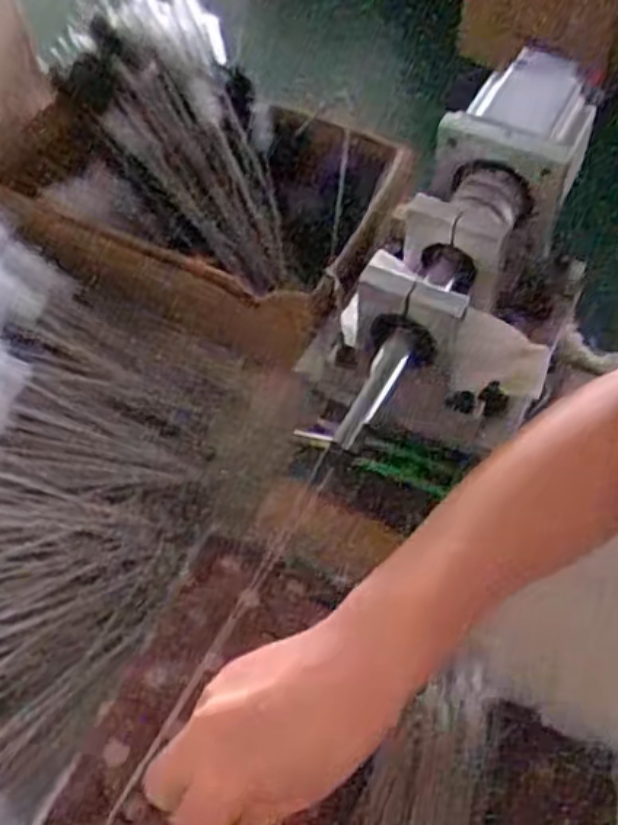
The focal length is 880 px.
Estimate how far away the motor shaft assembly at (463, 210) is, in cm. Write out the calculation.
Endpoints: (571, 60), (345, 449)
Real span ≈ 28.7 cm
Span in the image = √((571 - 345)² + (449 - 60)²) = 450 px
Distance = focal length × real span / span in the image = 880 × 28.7 / 450 = 56.1 cm
